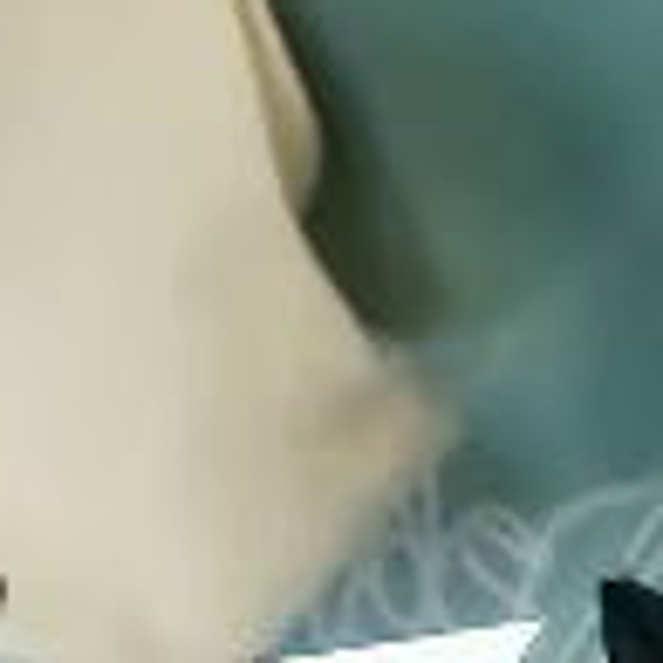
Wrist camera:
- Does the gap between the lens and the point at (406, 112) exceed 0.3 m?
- No.
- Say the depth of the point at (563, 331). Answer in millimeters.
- 181 mm.
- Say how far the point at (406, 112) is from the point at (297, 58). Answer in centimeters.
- 1.5 cm.
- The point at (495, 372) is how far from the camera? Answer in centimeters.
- 19.0 cm.
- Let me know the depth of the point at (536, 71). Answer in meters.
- 0.164 m.
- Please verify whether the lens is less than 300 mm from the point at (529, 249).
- Yes.
